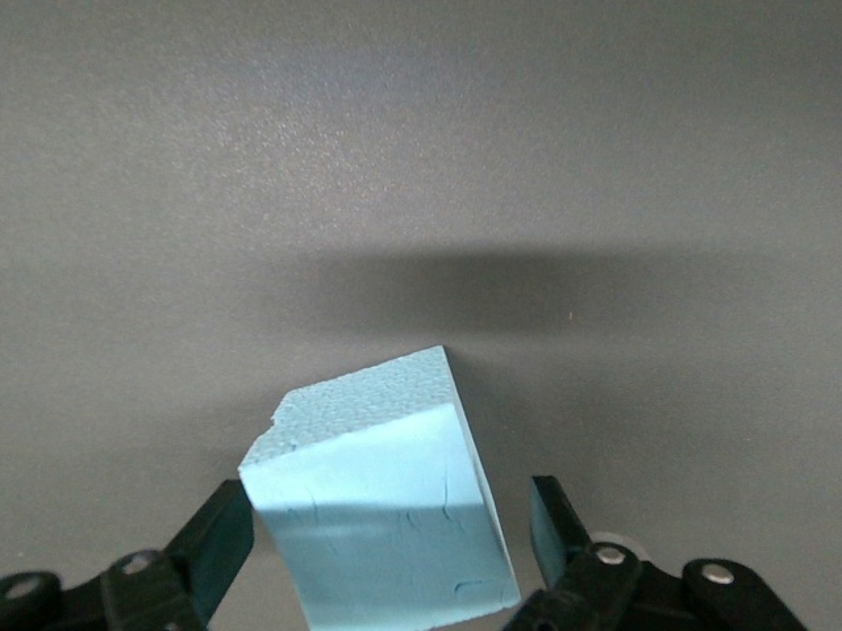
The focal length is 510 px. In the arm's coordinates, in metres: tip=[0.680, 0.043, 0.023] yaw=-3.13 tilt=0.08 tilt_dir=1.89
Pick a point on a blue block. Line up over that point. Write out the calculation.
Blue block: at (383, 514)
Spot straight below the gripper: (393, 513)
Gap right in the picture ≈ -0.001 m
Gap up in the picture ≈ 0.021 m
Picture right, in the arm's axes = (cos(yaw), sin(yaw)) = (cos(-3.13), sin(-3.13)) = (-1.000, -0.012)
Picture up, in the arm's axes = (-sin(yaw), cos(yaw)) = (0.012, -1.000)
Move = gap right · picture right + gap up · picture up = -0.001 · (-1.000, -0.012) + 0.021 · (0.012, -1.000) = (0.001, -0.021) m
Goal = tip + move = (0.680, 0.043) + (0.001, -0.021) = (0.681, 0.022) m
Distance to move = √(0.001² + (-0.021)²) = 0.021 m
Lined up before the move (within 0.02 m)? 0.021 ≥ 0.02, so no
